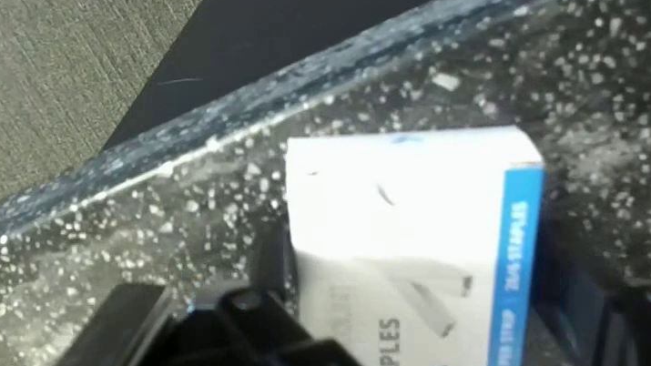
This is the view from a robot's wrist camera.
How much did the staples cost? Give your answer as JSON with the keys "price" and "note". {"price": null, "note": "The photo doesn't show what the staples cost, so I can't tell."}
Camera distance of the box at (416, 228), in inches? 5.8
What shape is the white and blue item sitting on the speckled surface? A rectangular box
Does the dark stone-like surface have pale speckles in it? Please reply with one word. Yes
